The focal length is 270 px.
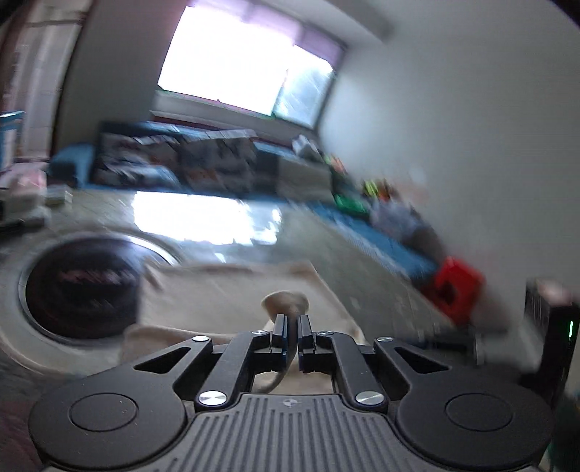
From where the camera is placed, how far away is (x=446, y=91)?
178.9 centimetres

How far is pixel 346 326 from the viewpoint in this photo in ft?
1.20

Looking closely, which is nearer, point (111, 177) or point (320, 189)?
point (111, 177)

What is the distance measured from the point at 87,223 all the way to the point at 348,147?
2.93 m

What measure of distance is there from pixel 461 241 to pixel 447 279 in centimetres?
44.5

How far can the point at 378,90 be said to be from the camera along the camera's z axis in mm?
2431

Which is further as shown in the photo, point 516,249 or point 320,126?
point 320,126

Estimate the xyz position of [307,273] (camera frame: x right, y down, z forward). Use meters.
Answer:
(0.031, 0.032, 0.463)

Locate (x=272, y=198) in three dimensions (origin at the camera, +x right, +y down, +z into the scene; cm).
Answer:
(-15.0, -46.9, 218.8)

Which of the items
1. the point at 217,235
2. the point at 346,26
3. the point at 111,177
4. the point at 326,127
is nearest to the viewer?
the point at 217,235

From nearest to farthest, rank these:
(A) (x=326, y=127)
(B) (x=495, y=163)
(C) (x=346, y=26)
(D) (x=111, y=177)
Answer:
(D) (x=111, y=177), (B) (x=495, y=163), (C) (x=346, y=26), (A) (x=326, y=127)

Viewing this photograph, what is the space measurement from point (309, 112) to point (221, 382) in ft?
11.97

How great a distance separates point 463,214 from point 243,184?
181.8 cm

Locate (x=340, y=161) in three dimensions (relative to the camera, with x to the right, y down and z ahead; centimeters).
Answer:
(59.0, -108.6, 296.1)

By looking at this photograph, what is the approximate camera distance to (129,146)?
1545mm

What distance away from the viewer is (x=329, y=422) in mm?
51

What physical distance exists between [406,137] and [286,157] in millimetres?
1178

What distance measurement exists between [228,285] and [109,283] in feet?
0.55

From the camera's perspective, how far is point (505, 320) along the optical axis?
1.50 m

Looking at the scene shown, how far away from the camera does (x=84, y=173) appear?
1151 millimetres

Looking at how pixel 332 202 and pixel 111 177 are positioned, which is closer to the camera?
pixel 111 177

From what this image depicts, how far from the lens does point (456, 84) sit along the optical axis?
1.70 m

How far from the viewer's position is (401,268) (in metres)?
1.62
